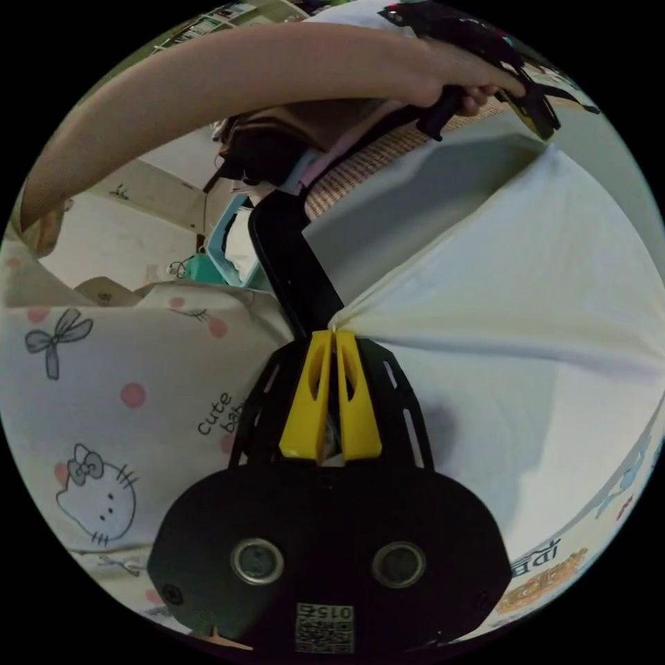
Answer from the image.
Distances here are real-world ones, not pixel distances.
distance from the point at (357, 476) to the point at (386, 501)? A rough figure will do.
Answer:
Looks like 1 cm.
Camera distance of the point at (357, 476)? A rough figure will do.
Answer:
5 cm or so.
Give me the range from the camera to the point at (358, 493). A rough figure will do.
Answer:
4 cm from the camera.
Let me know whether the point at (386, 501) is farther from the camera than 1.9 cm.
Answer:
Yes.
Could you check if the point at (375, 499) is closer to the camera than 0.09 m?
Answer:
Yes.
